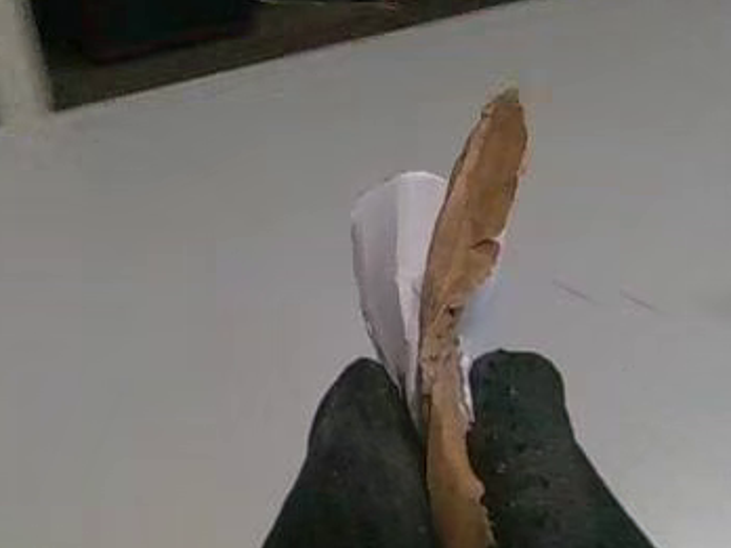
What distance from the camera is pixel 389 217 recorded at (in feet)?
0.382

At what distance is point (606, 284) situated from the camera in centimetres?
36.9

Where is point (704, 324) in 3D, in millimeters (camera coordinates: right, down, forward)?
(135, 20, 340)

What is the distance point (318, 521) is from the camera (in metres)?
0.066

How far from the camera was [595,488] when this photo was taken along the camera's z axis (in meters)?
0.069

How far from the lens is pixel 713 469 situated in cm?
26.9

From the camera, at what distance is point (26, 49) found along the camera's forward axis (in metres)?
1.003

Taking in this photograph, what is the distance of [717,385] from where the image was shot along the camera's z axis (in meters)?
0.306

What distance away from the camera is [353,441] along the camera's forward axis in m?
0.076

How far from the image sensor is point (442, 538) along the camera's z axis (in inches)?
2.69
